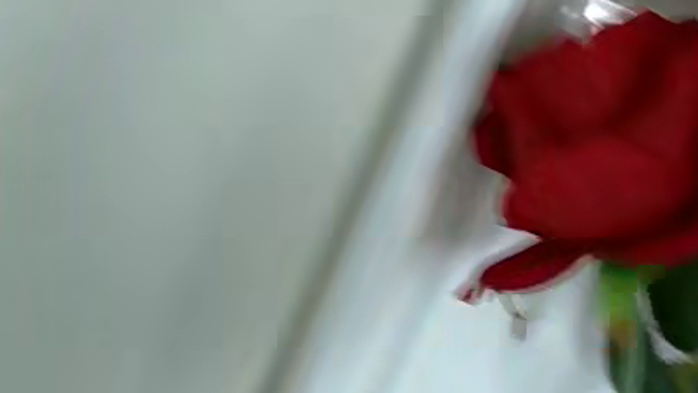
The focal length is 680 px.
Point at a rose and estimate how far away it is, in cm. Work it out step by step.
Position in the image: (615, 153)
Endpoints: (583, 40), (622, 264)
Size in pixels = sqrt((622 - 583)^2 + (264 - 40)^2) = 227 px
Real size ≈ 7.4 cm
Distance from the camera = focal length * real size / size in pixels = 680 * 7.4 / 227 = 22.2 cm
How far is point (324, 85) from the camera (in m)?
0.252
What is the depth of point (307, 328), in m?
0.268
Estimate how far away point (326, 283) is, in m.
0.265
